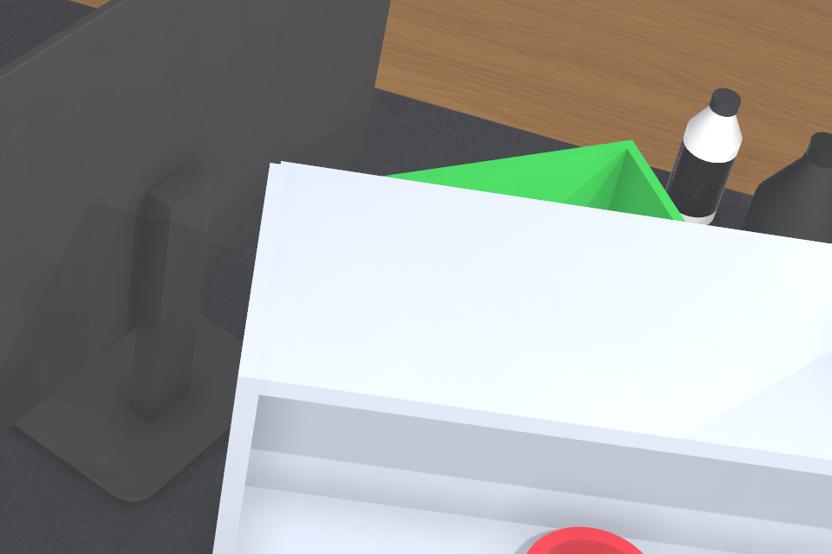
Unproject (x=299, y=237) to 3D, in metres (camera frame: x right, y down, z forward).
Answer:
(-0.066, -0.022, 1.113)

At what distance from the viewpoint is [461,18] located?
3.558 metres

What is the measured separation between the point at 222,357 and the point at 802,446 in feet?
2.880

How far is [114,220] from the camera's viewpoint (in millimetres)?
1578

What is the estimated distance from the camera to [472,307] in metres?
1.095

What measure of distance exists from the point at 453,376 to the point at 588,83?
2.476 m

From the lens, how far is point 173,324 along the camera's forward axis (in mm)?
1709

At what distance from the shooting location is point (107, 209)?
5.113ft

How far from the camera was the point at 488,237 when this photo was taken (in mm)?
1137

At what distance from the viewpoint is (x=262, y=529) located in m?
1.338

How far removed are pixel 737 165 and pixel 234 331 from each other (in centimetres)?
168.6

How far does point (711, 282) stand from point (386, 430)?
0.277 metres

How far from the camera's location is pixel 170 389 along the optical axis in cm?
177.6

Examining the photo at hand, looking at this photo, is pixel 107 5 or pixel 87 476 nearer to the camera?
pixel 107 5

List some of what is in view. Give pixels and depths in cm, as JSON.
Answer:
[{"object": "bottle", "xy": [705, 158], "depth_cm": 203.1}]

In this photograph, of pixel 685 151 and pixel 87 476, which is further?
pixel 685 151

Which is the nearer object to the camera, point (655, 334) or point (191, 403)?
point (655, 334)

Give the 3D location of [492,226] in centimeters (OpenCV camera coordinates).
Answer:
(4.5, -2.9, 114.5)
